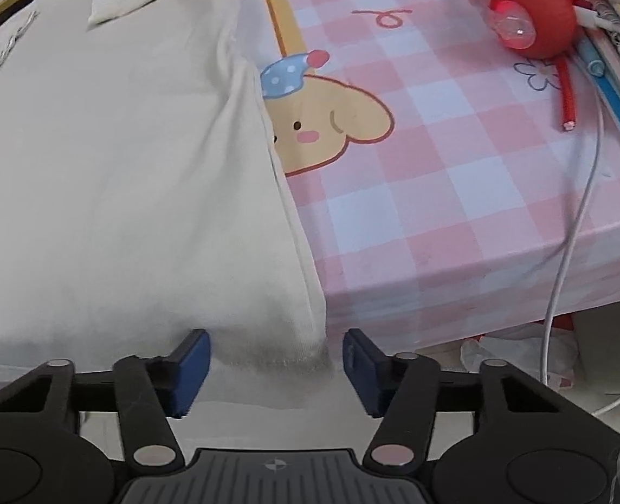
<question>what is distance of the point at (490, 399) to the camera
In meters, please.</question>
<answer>0.074 m</answer>
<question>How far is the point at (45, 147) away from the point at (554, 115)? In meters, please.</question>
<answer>0.315 m</answer>
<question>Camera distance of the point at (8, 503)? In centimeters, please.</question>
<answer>3.6 cm</answer>
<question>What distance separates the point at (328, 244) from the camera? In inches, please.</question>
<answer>6.2 in</answer>
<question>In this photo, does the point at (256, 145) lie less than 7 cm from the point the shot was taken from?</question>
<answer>no</answer>
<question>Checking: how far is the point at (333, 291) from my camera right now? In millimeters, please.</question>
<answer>149 mm</answer>
